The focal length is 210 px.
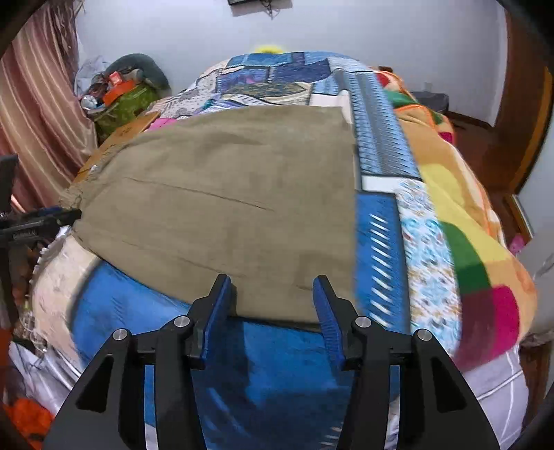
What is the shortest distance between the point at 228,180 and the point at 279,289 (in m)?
0.107

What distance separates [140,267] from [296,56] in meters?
0.849

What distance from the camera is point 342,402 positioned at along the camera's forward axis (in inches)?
3.34

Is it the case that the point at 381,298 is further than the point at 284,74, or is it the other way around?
the point at 284,74

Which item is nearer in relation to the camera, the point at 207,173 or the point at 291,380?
the point at 291,380

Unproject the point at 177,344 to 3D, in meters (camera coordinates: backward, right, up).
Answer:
(-0.061, -0.032, -0.040)

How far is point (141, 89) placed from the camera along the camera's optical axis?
1.222 meters

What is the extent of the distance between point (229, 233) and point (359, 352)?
113 mm

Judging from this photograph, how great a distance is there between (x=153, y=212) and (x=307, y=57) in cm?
77.5

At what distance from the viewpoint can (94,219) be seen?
0.152 m

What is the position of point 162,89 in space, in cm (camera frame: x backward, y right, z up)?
(-137.8, -93.2, 121.0)

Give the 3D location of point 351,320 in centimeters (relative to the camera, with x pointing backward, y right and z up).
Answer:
(-7.6, 3.2, -3.6)

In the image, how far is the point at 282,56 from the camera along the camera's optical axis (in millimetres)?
629

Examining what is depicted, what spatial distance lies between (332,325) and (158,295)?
0.102 m

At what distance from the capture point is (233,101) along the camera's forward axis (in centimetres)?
35.6

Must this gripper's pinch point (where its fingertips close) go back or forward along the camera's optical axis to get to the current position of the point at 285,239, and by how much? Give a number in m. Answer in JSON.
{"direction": "forward", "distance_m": 0.022}

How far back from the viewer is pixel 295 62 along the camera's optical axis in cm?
58.7

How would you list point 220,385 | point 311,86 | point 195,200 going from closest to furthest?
point 220,385
point 195,200
point 311,86

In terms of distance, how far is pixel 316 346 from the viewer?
0.109 metres

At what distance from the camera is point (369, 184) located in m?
0.222

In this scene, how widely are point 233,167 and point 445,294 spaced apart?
21.6cm

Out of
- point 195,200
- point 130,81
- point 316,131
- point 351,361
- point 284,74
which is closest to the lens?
point 351,361

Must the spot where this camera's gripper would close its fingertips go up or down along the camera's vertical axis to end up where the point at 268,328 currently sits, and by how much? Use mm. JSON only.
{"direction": "down", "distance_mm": 20}

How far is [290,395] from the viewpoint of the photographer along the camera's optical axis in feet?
0.295

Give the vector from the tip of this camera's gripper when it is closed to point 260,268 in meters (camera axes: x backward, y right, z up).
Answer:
(-0.004, -0.007, 0.012)

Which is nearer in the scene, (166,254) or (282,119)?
(166,254)

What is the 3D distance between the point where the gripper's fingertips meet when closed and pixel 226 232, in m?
0.051
